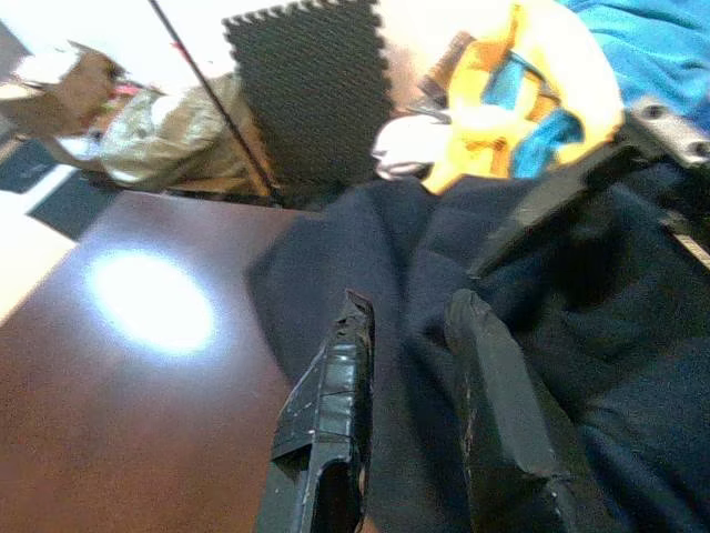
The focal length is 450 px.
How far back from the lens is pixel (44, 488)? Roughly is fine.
Approx. 26 centimeters.
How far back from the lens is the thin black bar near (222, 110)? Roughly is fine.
Approx. 115 centimeters.
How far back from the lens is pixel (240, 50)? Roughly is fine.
Approx. 115 centimeters.
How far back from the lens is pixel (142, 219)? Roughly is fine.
Approx. 39 centimeters.
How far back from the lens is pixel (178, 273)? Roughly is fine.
Approx. 34 centimeters.
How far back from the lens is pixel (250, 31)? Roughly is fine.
Approx. 110 centimeters.
